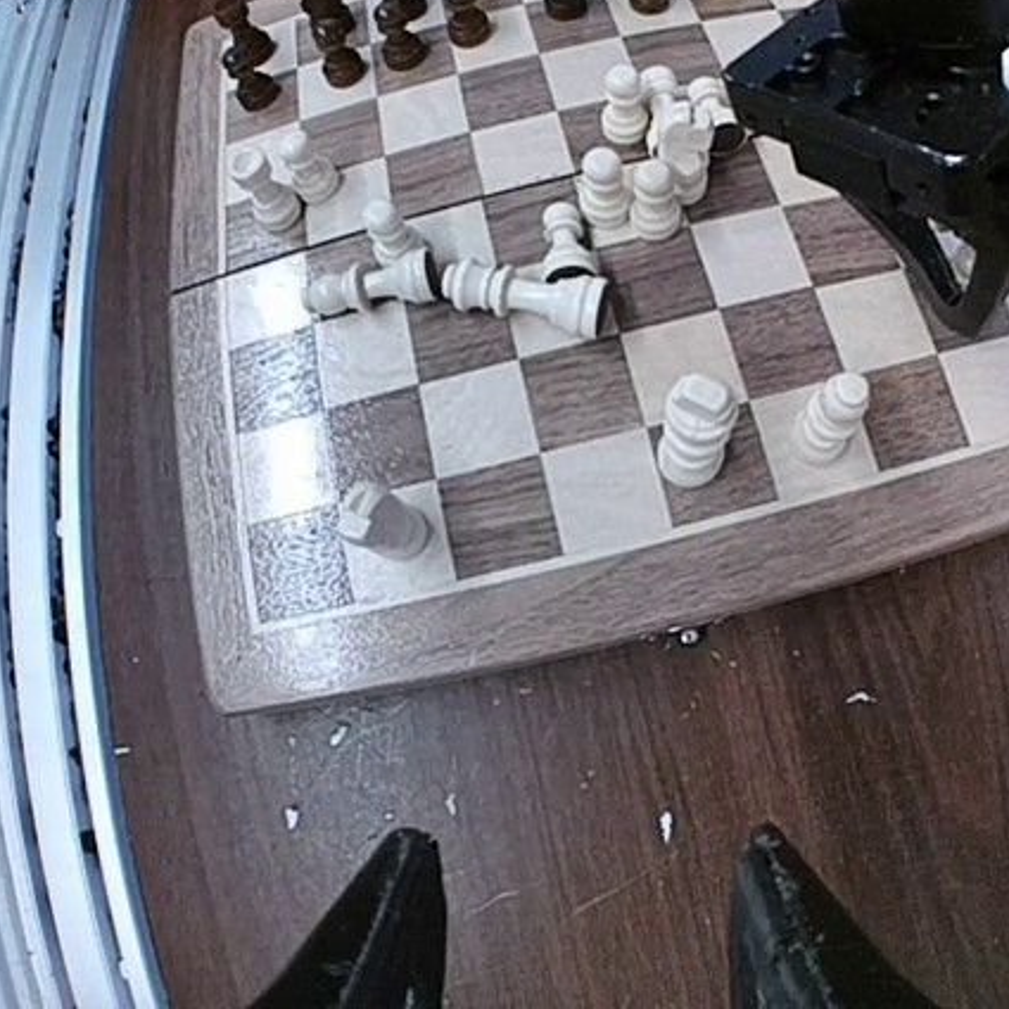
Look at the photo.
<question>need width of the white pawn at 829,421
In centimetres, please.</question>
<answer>1.5 centimetres</answer>
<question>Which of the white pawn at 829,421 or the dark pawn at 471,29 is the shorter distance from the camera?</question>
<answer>The white pawn</answer>
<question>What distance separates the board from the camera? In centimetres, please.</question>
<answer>23.0 centimetres</answer>
